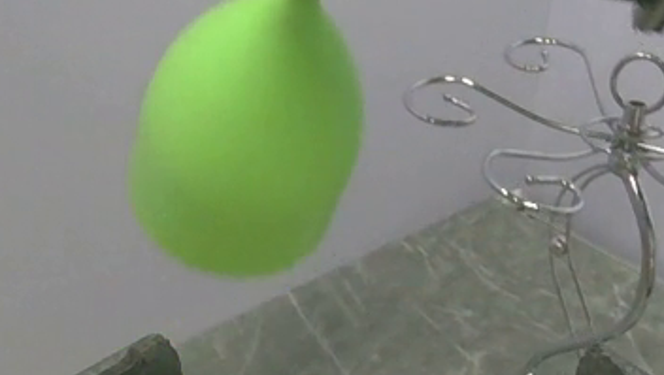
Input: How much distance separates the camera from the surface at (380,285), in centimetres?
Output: The surface at (380,285) sits about 86.0 centimetres away.
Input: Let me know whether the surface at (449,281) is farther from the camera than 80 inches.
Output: No.
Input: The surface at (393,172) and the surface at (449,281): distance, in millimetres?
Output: They're about 134 millimetres apart.
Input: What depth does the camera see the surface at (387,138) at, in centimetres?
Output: The camera is 86.2 centimetres from the surface at (387,138).
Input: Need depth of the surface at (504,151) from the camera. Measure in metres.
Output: 0.996 metres or so.
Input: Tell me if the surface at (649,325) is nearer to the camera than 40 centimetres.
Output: No.
